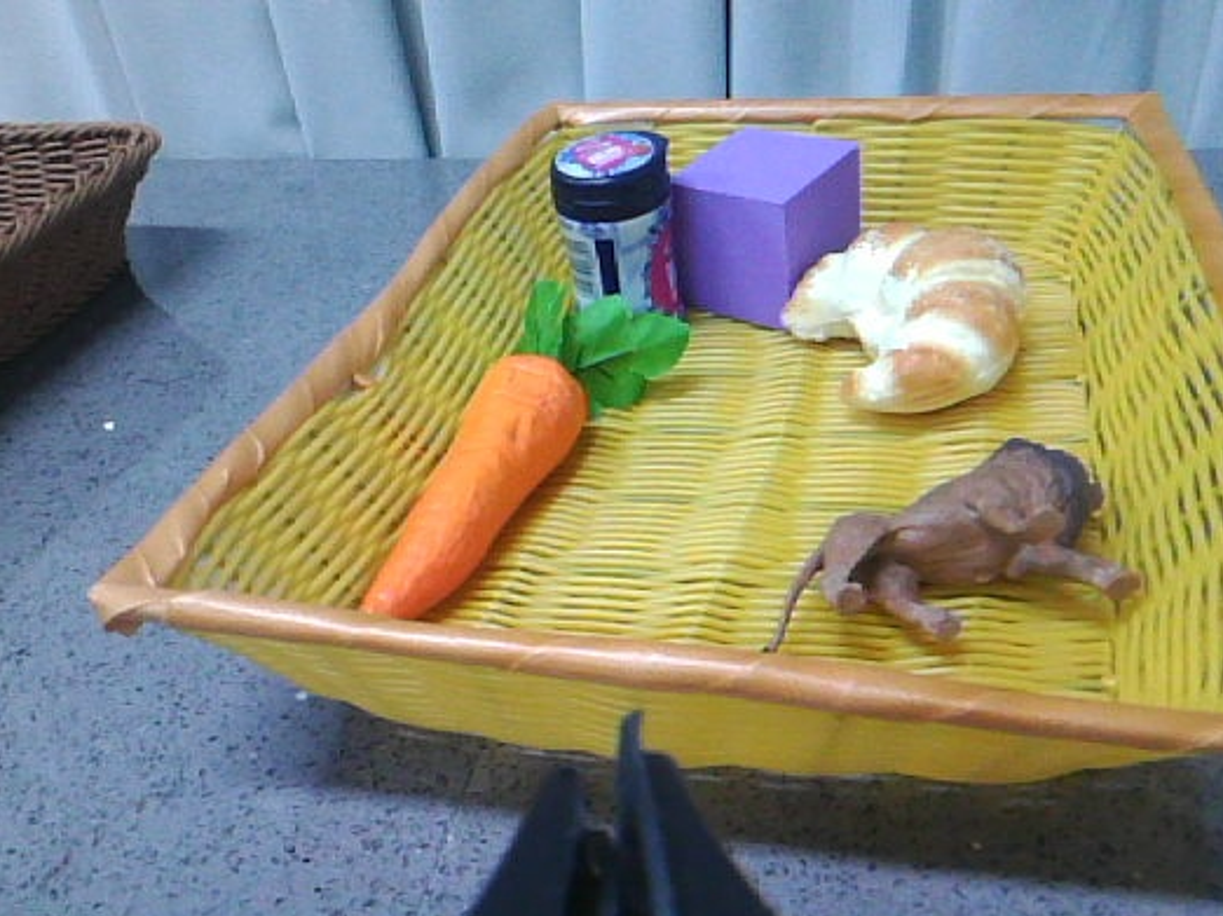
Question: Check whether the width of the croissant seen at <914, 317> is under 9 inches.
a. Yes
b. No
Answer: a.

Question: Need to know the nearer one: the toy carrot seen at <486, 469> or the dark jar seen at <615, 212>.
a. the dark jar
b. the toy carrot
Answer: b.

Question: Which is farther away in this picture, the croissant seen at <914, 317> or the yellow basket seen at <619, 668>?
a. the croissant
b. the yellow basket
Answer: a.

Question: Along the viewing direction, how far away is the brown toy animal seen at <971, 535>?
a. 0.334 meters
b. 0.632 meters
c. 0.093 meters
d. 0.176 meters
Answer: a.

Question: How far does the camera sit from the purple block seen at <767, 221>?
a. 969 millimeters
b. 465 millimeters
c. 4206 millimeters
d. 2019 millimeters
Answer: b.

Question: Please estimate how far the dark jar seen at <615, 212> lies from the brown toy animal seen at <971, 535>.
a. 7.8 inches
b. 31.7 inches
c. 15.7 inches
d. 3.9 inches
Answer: a.

